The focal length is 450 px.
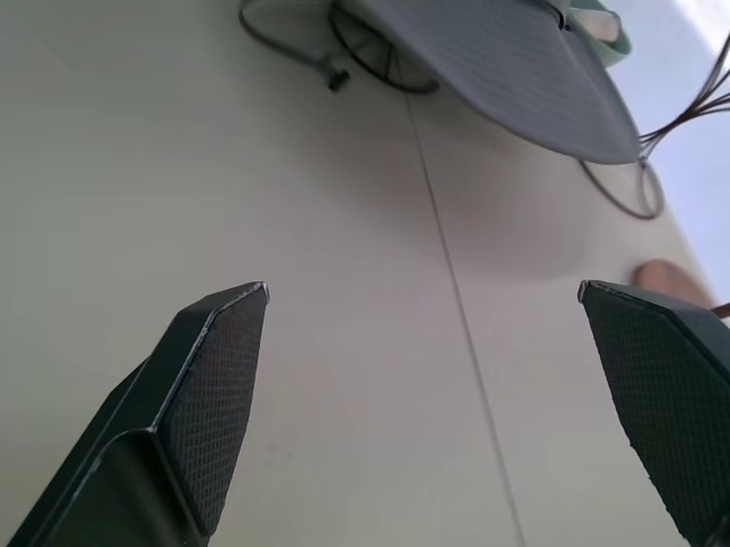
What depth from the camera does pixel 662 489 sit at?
0.073m

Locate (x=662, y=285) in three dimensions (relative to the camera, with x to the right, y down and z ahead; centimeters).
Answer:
(33.6, 1.4, 49.4)

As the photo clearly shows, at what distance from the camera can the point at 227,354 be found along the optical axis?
0.077 metres

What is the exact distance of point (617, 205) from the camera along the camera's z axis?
55.6 centimetres

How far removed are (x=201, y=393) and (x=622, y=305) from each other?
7.7 centimetres

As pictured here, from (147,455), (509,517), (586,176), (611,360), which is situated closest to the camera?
(147,455)

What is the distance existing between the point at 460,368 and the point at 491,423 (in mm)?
38

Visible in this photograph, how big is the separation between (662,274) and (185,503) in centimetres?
58.5

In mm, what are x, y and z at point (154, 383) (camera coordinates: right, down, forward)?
(-28, 15, 62)

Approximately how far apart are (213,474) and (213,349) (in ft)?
0.066

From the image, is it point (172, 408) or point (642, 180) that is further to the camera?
point (642, 180)

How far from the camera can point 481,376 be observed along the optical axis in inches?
11.46

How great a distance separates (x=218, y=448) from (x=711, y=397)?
0.245 ft

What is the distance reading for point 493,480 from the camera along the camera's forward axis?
26.1 centimetres

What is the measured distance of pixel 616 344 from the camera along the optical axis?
0.087 meters

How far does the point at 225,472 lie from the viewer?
76 millimetres

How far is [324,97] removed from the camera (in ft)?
1.074

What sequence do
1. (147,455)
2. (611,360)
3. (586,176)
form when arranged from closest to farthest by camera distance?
(147,455)
(611,360)
(586,176)

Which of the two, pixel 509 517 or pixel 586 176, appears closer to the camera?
pixel 509 517

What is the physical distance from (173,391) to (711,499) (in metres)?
0.078

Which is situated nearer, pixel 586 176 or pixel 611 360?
pixel 611 360

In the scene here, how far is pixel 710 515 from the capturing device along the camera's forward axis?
0.065m

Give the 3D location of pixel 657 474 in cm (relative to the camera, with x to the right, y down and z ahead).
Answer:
(5.0, 3.4, 7.5)
